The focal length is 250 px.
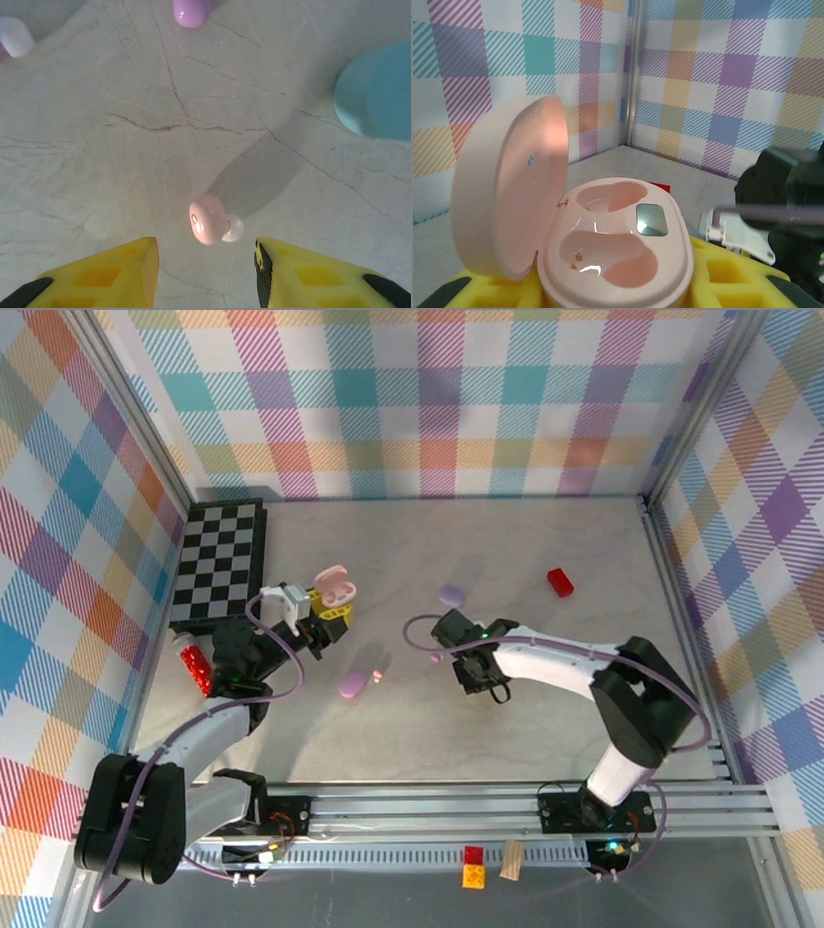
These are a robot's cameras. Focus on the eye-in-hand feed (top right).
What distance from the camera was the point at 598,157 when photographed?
32.02 inches

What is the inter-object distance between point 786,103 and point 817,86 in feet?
0.240

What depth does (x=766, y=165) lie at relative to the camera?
0.207 meters

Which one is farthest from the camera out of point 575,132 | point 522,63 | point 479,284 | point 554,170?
point 575,132

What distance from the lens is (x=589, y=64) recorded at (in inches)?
29.05

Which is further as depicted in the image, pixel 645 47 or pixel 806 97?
pixel 645 47

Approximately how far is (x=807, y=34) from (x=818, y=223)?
62.6cm

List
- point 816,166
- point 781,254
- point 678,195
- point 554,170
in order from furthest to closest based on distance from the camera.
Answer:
1. point 678,195
2. point 781,254
3. point 816,166
4. point 554,170

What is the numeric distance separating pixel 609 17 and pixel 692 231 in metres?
0.640

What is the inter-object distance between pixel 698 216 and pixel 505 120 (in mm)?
547

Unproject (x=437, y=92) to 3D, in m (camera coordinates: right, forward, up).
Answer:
(-0.320, 0.451, 0.112)

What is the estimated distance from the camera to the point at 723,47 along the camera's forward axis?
2.370 feet

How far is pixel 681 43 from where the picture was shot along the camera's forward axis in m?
0.790

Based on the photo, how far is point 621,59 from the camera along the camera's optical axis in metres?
0.854

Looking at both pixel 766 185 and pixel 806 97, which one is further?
pixel 806 97

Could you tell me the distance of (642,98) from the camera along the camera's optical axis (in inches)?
36.52

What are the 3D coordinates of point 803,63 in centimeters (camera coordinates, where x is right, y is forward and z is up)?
(47.1, 62.4, 22.9)

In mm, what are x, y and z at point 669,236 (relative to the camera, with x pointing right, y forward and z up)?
(14, 66, -21)

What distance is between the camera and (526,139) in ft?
0.233

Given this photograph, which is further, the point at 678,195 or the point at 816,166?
the point at 678,195

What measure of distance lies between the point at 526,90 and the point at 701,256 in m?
0.603

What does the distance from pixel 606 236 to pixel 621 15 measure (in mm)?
855

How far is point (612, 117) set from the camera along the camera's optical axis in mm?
898
